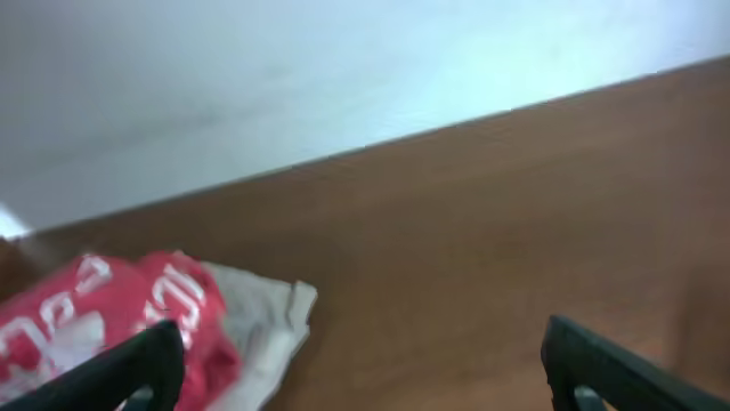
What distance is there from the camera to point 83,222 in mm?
638

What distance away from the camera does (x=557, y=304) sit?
1.275ft

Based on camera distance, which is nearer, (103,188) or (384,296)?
(384,296)

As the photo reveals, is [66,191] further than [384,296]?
Yes

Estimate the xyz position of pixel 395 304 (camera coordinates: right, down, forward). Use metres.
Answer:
(0.032, 0.112, 0.421)

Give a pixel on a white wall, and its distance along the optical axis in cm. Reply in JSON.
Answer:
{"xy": [285, 69], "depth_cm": 54.9}

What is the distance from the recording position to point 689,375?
32.2cm

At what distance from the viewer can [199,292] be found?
279mm

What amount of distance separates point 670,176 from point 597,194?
10.2 centimetres

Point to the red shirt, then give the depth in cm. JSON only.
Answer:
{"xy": [103, 325], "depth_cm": 25.9}

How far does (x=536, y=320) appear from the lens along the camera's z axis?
380mm

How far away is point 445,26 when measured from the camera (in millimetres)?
547

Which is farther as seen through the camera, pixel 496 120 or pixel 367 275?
pixel 496 120

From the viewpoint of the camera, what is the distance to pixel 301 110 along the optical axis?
0.595 metres

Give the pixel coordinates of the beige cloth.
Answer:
[268,320]

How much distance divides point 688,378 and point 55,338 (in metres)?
0.506

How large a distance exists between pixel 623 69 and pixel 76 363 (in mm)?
838

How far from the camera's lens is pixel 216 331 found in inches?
11.84

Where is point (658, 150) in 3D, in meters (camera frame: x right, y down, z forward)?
(0.419, -0.080, 0.525)

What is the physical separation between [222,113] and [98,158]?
0.707ft
